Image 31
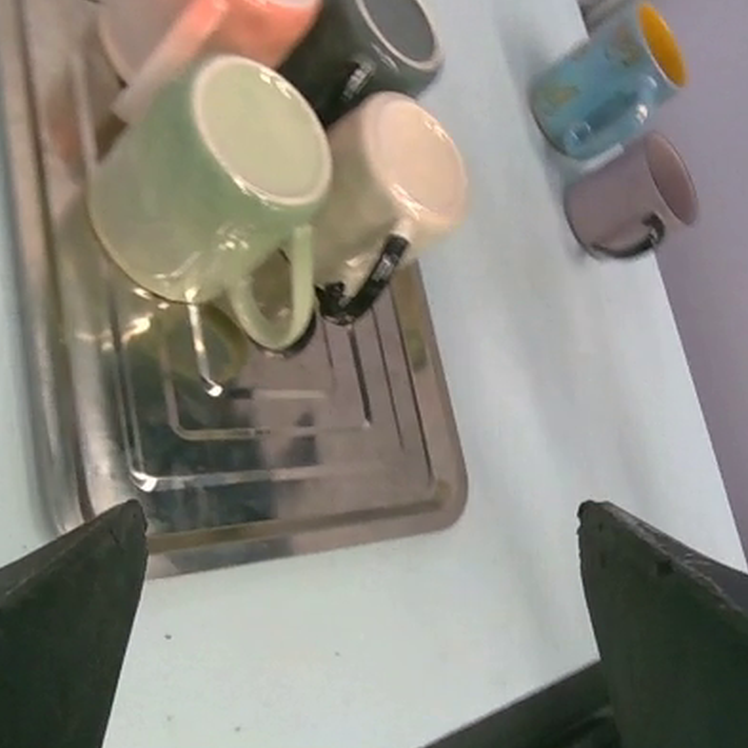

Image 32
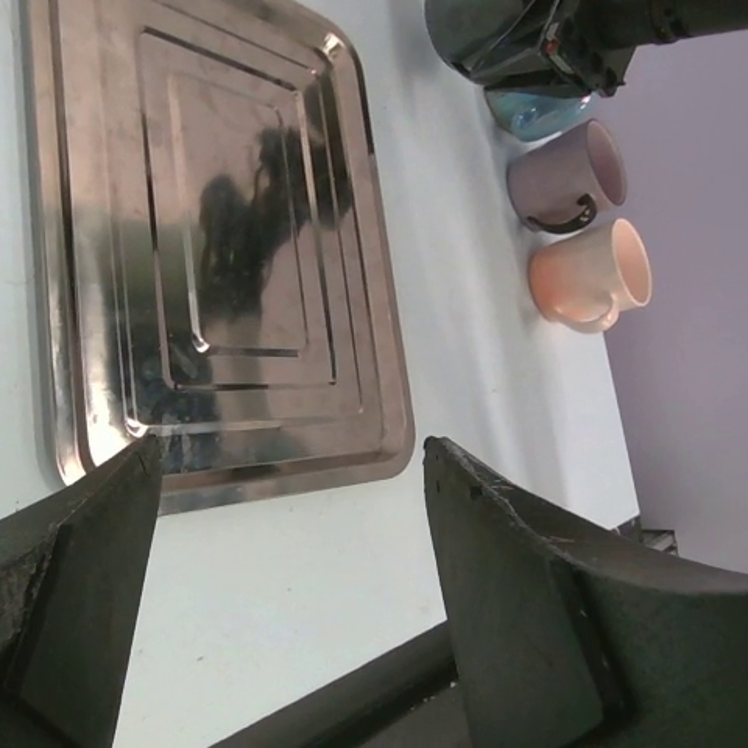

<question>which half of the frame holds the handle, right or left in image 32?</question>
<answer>right</answer>
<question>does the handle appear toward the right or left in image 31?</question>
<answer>left</answer>
